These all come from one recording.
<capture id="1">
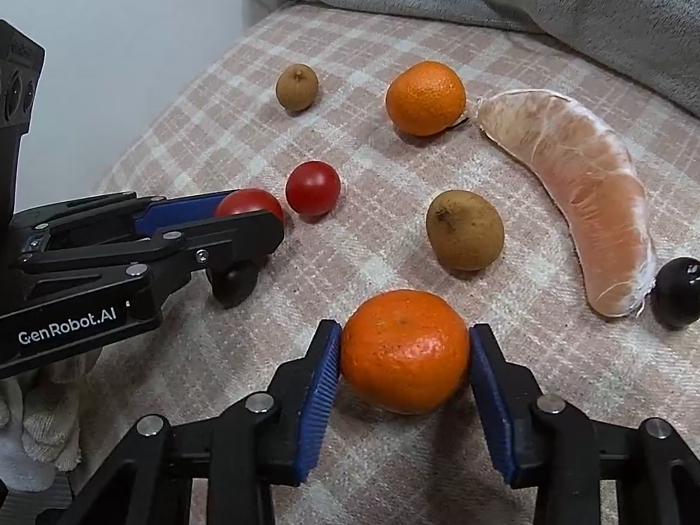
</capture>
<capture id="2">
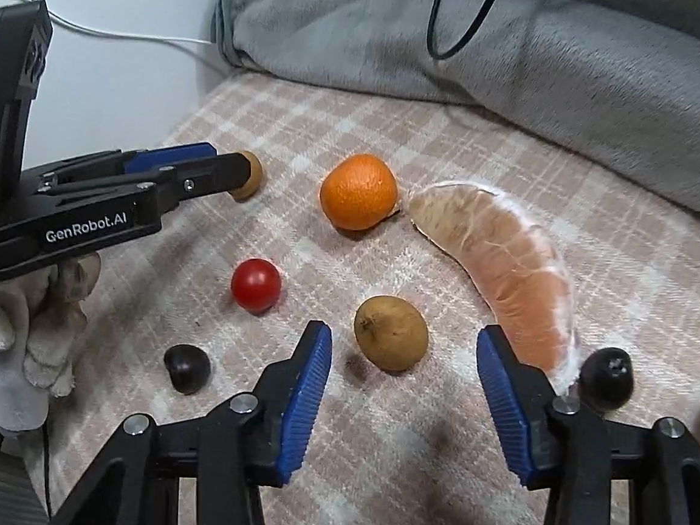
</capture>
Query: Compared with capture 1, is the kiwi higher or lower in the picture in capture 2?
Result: lower
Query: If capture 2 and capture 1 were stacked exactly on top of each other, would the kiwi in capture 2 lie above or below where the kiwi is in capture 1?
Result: below
